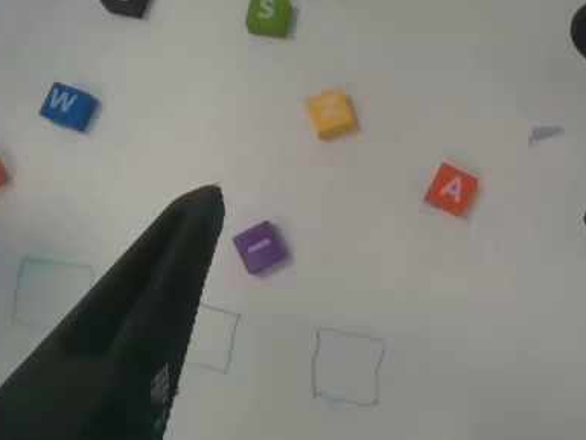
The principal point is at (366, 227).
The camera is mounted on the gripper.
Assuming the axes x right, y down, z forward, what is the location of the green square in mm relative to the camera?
(-76, -174, 390)

